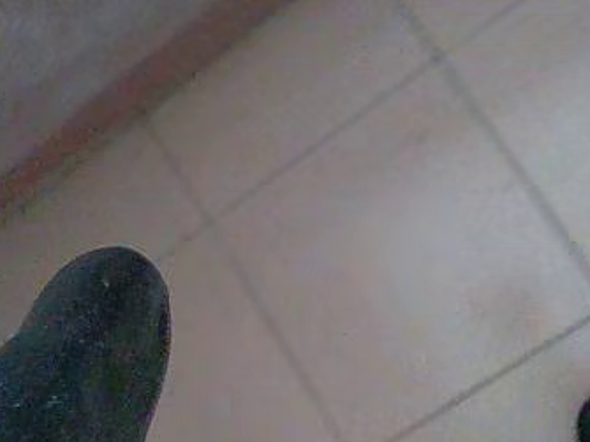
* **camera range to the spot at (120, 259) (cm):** 9.7
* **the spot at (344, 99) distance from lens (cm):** 73.6
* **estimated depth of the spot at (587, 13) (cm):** 66.9
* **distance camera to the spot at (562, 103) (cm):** 67.0
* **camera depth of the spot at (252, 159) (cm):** 76.2
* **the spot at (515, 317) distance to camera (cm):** 66.6
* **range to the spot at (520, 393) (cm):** 65.9
